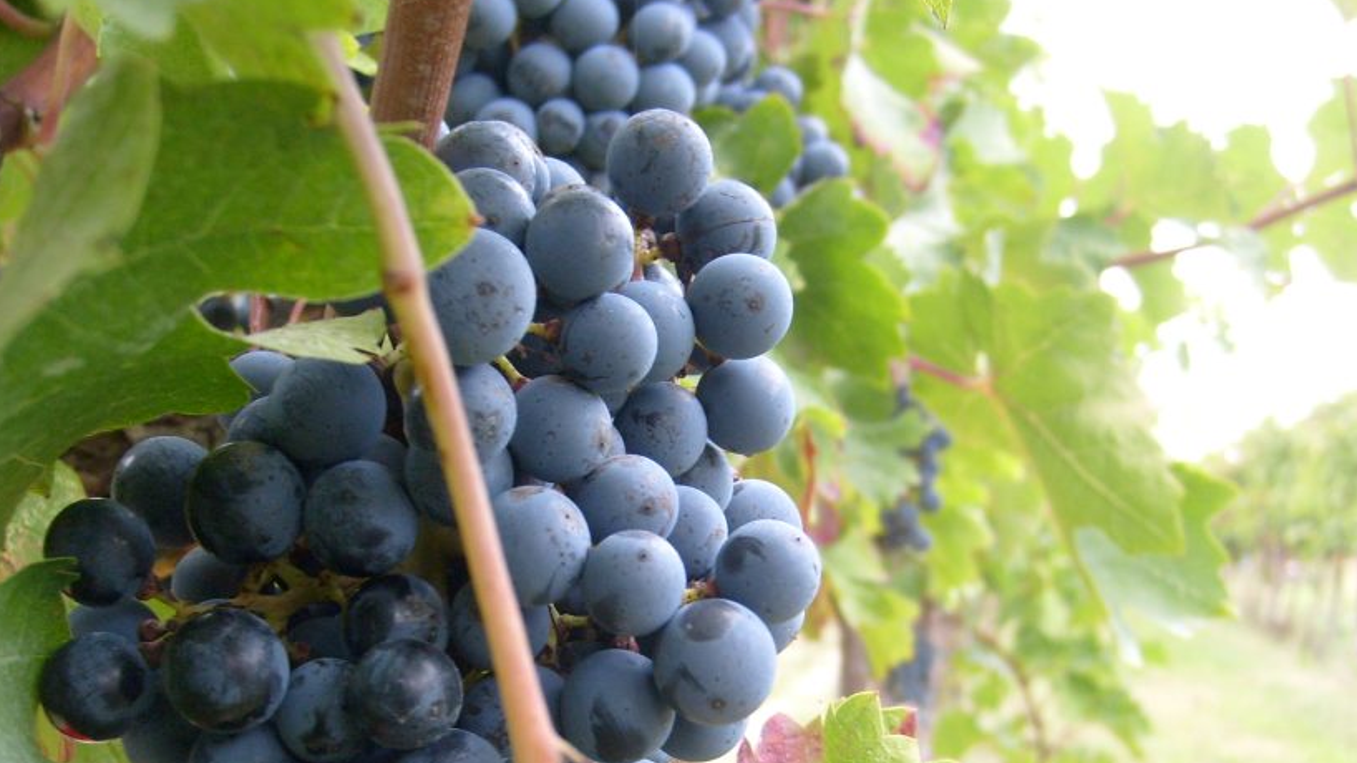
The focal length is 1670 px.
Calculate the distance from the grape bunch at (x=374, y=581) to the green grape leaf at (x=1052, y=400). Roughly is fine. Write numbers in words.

twenty-six centimetres

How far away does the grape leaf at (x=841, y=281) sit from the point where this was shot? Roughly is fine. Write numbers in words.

thirty-four centimetres

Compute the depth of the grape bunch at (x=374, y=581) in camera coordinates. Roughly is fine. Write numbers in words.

eighteen centimetres

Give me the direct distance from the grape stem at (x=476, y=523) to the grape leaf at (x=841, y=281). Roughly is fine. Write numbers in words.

twenty-one centimetres

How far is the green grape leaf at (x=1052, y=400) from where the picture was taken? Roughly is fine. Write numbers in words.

forty-one centimetres

